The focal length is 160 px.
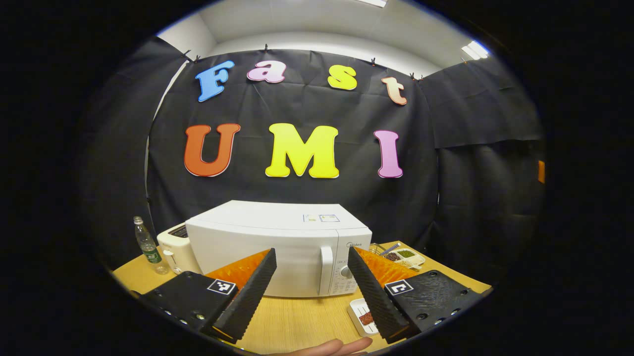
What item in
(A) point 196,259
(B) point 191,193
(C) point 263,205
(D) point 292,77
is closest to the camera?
(A) point 196,259

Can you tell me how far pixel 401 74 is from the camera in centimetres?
87.0

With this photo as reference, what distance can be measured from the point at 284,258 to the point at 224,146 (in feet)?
2.059

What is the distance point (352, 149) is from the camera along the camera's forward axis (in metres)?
0.767

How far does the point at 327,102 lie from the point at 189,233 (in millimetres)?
865

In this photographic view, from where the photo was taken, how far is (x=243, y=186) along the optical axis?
0.660m

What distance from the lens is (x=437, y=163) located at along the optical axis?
33.09 inches

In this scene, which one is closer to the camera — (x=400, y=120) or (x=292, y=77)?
(x=292, y=77)

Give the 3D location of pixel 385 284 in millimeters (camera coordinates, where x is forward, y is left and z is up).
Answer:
(71, -43, -74)

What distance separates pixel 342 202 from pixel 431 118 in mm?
972

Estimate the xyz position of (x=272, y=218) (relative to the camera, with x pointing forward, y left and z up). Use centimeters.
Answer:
(35.9, 10.4, -10.5)

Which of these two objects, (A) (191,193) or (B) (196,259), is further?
(A) (191,193)

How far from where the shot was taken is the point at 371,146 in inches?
30.57

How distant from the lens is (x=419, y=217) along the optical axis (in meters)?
0.807

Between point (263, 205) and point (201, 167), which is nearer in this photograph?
point (263, 205)

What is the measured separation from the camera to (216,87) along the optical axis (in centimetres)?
61.5

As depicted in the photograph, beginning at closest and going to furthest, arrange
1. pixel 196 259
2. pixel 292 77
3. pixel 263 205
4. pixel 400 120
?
pixel 196 259
pixel 263 205
pixel 292 77
pixel 400 120

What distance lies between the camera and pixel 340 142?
29.76 inches

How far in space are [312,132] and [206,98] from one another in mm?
651

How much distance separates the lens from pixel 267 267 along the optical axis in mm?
115

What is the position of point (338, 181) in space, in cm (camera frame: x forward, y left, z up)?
(75.0, -10.7, -0.8)

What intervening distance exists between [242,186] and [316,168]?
350 mm

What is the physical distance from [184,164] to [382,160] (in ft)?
3.358
